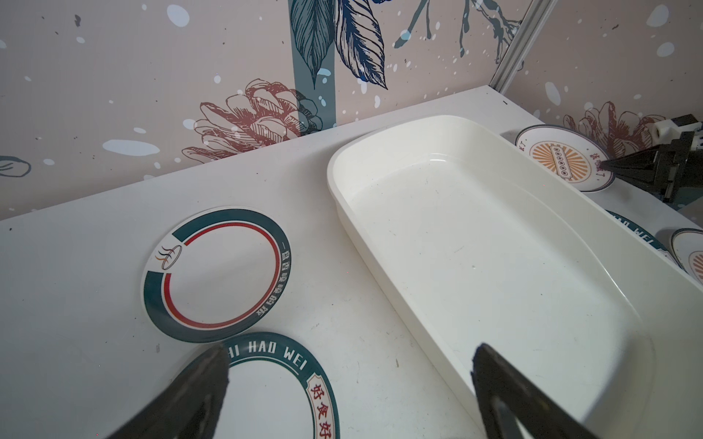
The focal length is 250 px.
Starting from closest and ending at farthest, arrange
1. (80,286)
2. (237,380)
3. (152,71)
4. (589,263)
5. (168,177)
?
(237,380)
(80,286)
(152,71)
(589,263)
(168,177)

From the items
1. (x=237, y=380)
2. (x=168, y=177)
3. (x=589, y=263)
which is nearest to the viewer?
(x=237, y=380)

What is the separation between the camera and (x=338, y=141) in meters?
0.520

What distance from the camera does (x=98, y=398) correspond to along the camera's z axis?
248 mm

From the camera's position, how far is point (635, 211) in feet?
1.616

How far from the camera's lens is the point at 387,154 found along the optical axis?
0.436 meters

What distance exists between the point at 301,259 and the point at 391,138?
0.240 meters

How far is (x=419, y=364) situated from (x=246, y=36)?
1.607ft

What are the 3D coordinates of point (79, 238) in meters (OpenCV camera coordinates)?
(-0.374, 0.031, 0.341)

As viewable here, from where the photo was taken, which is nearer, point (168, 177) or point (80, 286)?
point (80, 286)

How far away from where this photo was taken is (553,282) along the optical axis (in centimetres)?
37.4

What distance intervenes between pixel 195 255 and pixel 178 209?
0.092 meters

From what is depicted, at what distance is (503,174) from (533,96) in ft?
1.500

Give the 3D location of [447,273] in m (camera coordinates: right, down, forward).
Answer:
(0.143, 0.082, 0.363)

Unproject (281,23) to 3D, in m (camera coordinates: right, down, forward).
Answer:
(-0.107, -0.279, 0.386)

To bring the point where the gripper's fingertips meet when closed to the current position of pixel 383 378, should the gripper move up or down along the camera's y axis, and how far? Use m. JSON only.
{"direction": "down", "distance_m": 0.126}

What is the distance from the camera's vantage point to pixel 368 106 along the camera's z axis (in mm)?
584

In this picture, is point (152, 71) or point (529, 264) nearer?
point (152, 71)

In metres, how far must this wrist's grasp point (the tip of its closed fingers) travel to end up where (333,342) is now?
0.228

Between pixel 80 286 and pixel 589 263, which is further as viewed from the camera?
pixel 589 263

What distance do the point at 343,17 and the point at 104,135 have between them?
41.2 cm

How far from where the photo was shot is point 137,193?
1.290ft

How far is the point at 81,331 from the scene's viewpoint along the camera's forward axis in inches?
10.97

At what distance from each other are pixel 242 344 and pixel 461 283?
29.7 centimetres

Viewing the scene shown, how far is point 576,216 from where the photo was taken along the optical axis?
37.0cm

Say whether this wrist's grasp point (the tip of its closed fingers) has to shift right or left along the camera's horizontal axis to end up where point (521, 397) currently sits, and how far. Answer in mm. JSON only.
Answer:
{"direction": "right", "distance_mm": 49}

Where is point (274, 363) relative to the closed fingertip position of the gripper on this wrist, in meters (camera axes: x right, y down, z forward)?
(-0.084, 0.105, 0.182)
